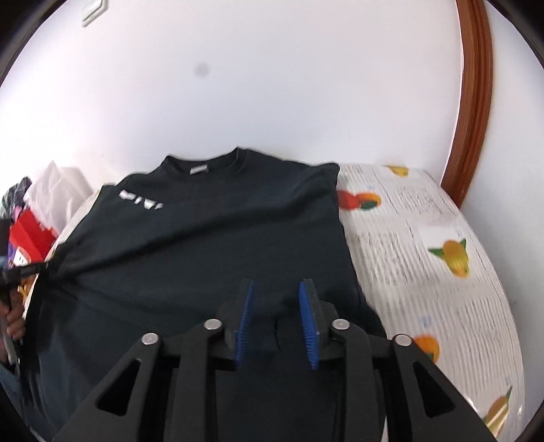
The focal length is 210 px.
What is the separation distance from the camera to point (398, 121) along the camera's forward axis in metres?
0.337

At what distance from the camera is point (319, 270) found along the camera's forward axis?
0.196 metres

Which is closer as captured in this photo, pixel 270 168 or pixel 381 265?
pixel 381 265

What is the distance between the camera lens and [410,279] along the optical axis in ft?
0.668

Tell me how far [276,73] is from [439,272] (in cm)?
40.2

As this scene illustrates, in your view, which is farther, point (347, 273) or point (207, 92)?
point (207, 92)

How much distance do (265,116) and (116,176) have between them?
434mm

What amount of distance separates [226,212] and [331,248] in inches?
5.39

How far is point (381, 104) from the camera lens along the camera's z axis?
1.043 feet

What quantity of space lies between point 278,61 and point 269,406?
45.8 centimetres

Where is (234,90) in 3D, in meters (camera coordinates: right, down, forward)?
(-0.079, -0.259, 0.320)

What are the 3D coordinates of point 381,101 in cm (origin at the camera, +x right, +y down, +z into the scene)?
(20.3, -25.2, 31.3)

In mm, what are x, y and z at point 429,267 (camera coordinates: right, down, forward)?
(191, 46, 210)

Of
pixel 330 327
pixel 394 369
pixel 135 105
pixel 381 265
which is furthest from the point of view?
pixel 135 105

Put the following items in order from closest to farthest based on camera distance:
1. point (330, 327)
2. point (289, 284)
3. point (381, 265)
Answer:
point (330, 327), point (289, 284), point (381, 265)

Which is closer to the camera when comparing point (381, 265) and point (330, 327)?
point (330, 327)

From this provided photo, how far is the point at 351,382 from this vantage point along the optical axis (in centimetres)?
4.8

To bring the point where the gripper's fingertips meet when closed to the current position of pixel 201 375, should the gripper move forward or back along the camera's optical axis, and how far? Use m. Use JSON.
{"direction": "back", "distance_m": 0.081}

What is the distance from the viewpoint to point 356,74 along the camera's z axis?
285 millimetres

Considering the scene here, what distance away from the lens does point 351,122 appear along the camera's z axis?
1.161ft

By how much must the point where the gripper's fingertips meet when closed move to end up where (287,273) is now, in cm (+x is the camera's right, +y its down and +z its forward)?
(0.9, 0.6, 7.6)

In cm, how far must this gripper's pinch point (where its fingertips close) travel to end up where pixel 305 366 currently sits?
7.2

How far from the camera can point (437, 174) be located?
1.328ft

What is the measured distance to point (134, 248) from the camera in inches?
9.78

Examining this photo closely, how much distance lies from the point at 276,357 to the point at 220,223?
0.173 metres

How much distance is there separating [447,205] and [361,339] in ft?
1.217

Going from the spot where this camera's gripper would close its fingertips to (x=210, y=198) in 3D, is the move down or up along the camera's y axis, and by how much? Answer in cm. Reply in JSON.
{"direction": "up", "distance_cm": 9.0}
